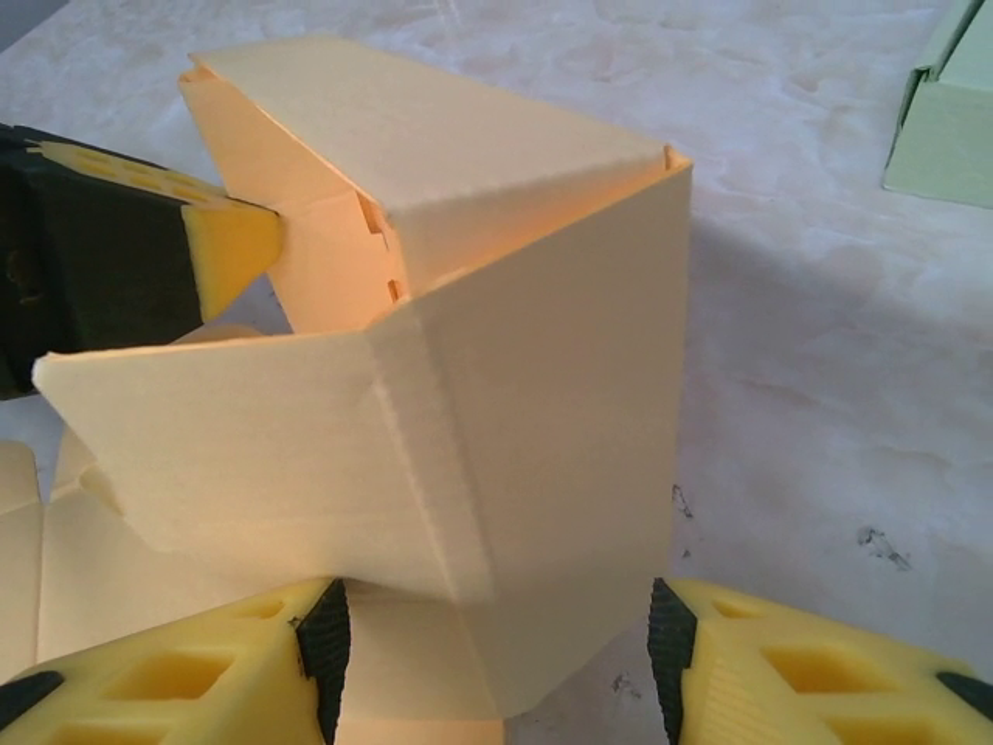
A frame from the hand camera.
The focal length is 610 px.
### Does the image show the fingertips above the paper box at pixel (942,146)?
No.

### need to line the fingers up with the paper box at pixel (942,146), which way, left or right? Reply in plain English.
Relative to the end effector, the paper box at pixel (942,146) falls on the right.

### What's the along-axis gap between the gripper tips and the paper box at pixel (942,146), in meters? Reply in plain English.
Looking down the gripper's axis, the fingertips are behind the paper box at pixel (942,146) by 0.137 meters.

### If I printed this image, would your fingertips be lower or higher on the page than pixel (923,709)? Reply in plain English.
The fingertips are higher in the image.

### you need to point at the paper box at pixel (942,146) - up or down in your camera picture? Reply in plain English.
Pointing the TCP at the paper box at pixel (942,146) means moving it in the image up.

